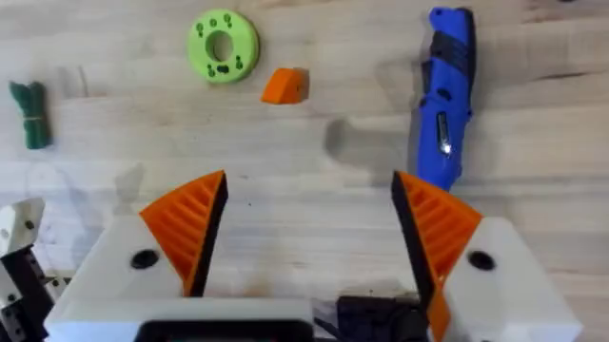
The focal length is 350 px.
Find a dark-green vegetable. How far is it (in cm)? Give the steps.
Pixel: (30, 113)
Opposite edges: (26, 84), (36, 148)
Size in pixels = sqrt((36 - 26)^2 + (148 - 84)^2) = 65 px
Actual size: about 9.2 cm
Distance = focal length * actual size / size in pixels = 350 * 9.2 / 65 = 49.5 cm
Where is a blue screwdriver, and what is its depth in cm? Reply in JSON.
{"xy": [445, 95], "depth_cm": 36.4}
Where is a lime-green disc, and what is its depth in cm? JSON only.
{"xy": [224, 47], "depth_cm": 44.2}
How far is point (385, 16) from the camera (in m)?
0.398
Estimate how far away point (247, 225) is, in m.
0.486
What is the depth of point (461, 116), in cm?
36.6
